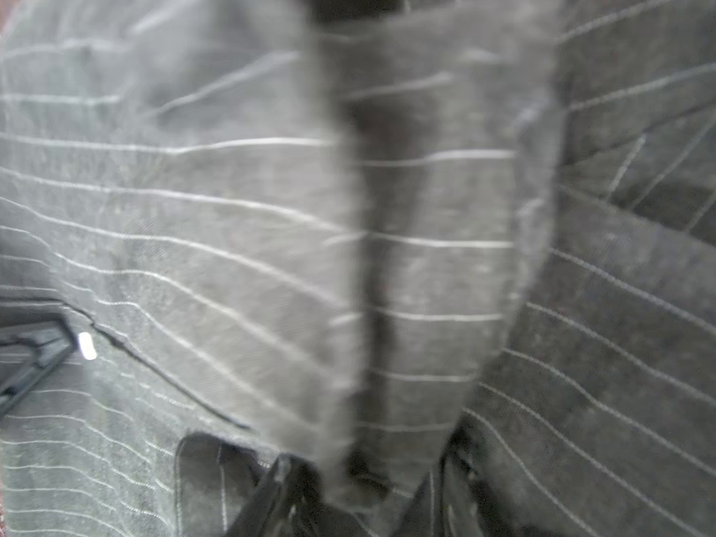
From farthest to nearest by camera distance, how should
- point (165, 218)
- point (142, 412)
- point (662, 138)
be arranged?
point (142, 412) > point (165, 218) > point (662, 138)

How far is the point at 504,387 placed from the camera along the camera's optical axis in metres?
0.08

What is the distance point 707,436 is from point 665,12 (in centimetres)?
7.8

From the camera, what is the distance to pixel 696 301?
6.3 cm

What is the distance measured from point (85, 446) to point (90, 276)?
86 mm

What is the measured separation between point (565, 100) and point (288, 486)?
102mm

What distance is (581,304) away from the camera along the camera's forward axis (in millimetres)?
74

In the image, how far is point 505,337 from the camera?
3.25 inches

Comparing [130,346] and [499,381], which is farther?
[130,346]

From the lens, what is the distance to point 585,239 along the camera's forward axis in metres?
0.07

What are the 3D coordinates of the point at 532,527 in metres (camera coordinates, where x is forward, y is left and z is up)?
(0.074, -0.043, -0.059)

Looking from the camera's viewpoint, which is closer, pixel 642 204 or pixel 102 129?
pixel 642 204

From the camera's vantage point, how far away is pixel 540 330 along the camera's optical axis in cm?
8.0

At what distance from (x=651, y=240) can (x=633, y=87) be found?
0.097 ft

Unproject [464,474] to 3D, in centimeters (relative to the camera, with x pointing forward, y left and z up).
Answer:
(7.5, -2.6, -4.7)

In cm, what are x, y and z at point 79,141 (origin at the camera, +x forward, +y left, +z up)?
(9.9, 8.4, 3.6)

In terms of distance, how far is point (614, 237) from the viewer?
69 mm

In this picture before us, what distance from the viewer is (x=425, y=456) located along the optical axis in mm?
88

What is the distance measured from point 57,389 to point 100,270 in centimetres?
8.1

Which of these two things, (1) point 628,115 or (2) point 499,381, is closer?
(1) point 628,115

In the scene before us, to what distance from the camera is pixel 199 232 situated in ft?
0.25

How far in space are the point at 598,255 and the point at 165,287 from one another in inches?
4.48

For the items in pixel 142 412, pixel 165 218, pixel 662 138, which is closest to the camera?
pixel 662 138
